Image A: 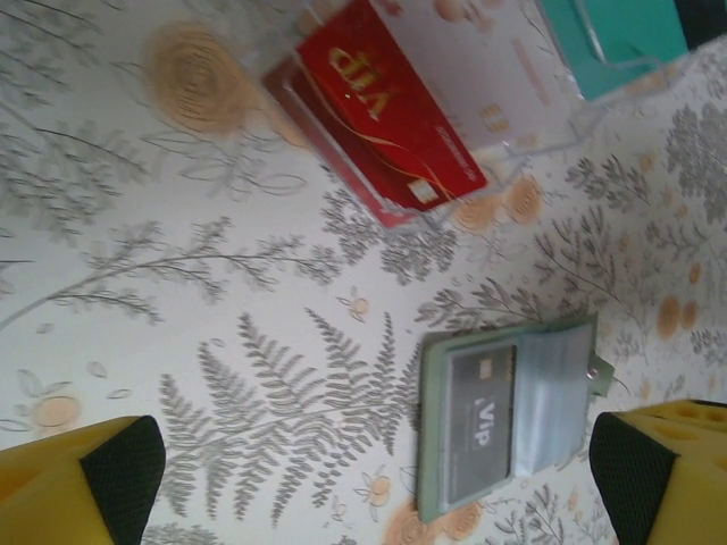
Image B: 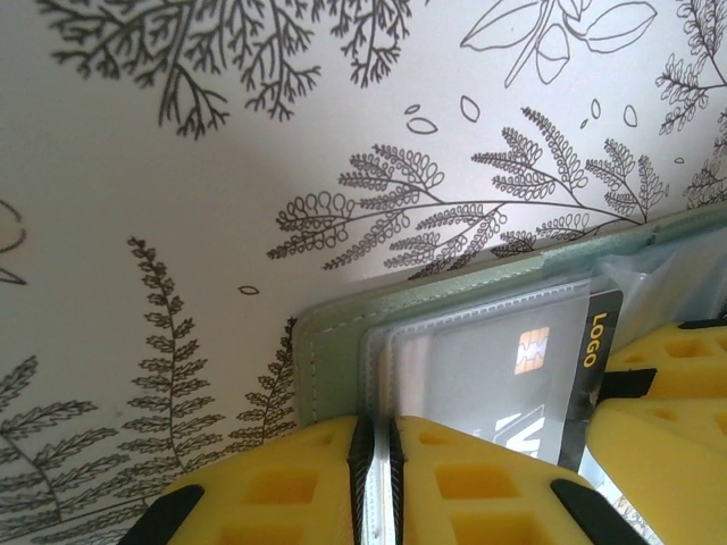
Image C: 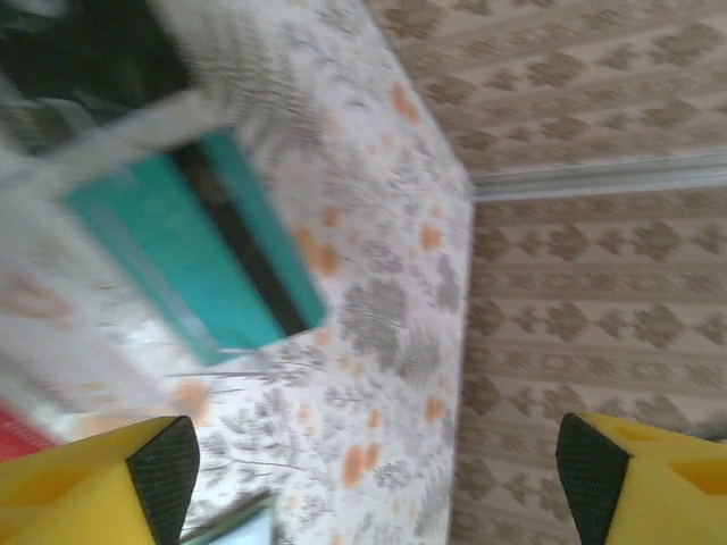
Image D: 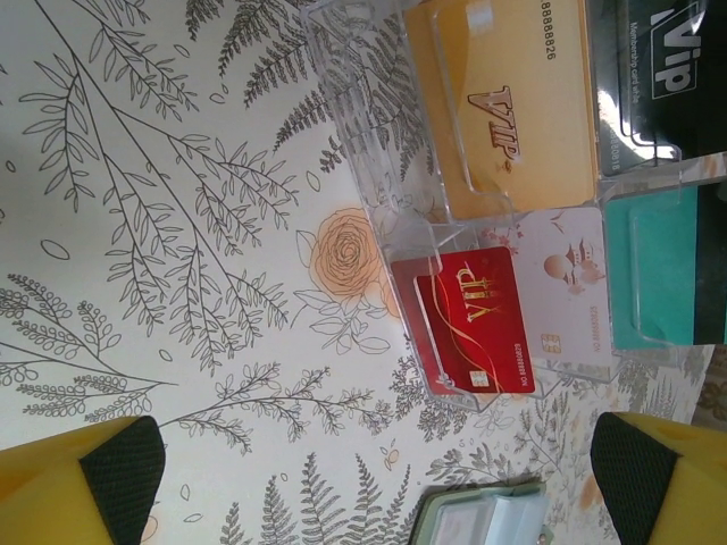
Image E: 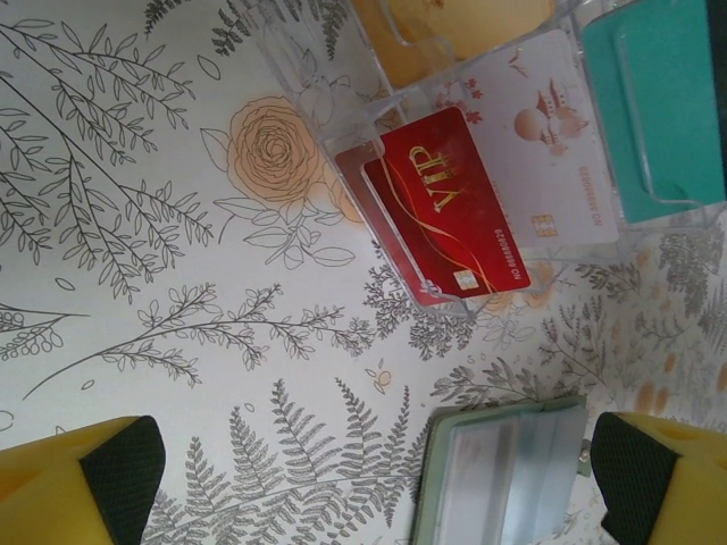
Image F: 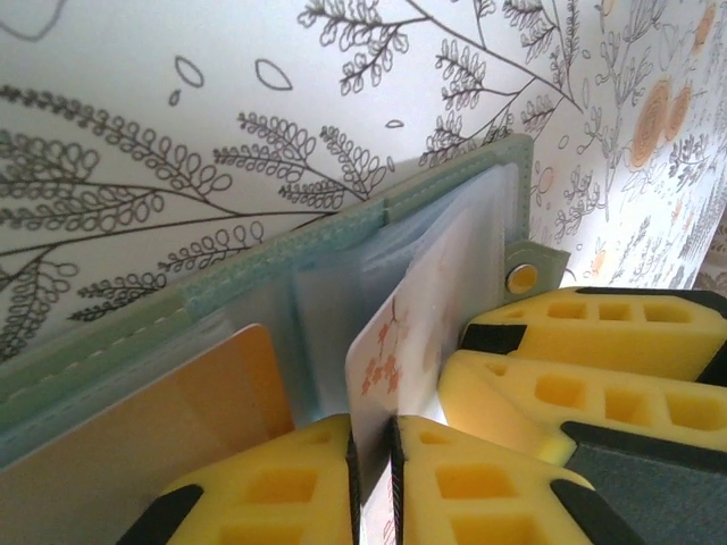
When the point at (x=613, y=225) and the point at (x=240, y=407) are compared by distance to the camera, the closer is the point at (x=240, y=407).
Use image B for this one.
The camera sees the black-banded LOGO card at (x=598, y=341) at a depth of 10.8 cm.
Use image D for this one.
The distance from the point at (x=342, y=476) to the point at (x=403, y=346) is 7.0 cm.
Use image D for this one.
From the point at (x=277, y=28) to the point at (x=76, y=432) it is 14.1 cm.
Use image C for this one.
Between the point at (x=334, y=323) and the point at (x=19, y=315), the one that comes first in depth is the point at (x=19, y=315).
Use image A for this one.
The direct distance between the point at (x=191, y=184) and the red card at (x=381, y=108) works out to 7.7 cm.
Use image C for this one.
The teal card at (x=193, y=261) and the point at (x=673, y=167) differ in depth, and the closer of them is the teal card at (x=193, y=261).
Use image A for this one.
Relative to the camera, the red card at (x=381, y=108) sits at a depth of 16.8 cm.
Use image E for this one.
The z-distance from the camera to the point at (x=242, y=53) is 15.5 cm.
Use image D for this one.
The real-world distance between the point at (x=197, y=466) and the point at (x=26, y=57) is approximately 14.0 cm.
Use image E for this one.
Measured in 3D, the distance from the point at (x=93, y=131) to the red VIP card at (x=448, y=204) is 12.4 cm.
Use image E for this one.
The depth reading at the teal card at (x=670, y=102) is 15.7 cm.
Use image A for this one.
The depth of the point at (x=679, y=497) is 6.8 cm.
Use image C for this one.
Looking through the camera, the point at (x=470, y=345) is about 81.9 cm away.
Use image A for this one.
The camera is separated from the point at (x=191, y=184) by 16.7 cm.
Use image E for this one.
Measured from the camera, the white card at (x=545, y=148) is 16.3 cm away.
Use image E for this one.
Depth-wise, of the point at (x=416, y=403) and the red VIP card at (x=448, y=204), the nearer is the red VIP card at (x=448, y=204).
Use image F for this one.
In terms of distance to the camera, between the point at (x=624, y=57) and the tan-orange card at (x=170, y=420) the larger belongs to the point at (x=624, y=57).
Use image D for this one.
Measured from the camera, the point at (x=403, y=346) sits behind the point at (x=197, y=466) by 6.3 cm.
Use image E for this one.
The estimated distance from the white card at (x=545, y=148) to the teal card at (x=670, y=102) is 4.6 cm.
